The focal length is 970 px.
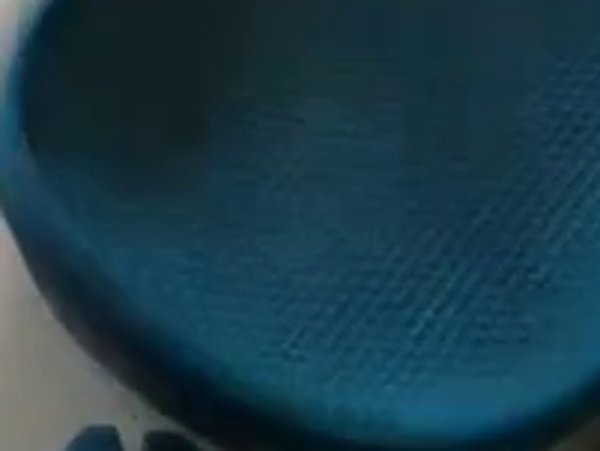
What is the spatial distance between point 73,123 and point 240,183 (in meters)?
0.018

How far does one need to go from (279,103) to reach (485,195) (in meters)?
0.023

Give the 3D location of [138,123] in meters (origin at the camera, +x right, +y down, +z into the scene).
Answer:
(-0.017, -0.011, 0.101)

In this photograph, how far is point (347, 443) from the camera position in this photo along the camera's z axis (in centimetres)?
9.4

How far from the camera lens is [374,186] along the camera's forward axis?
104 millimetres

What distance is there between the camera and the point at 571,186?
10.8cm

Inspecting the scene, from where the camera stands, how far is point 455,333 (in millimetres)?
100

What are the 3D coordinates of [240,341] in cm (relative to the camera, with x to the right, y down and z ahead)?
(-0.6, 1.1, 9.5)

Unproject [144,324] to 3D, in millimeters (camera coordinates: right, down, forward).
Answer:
(-15, 10, 94)

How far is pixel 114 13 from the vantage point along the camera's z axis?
10.3cm

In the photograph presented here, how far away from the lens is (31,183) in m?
0.096

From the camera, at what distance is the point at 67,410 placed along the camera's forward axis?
12.0 cm

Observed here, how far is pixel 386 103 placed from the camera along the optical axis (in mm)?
107

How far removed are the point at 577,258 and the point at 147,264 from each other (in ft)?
0.140

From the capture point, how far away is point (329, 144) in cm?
10.5
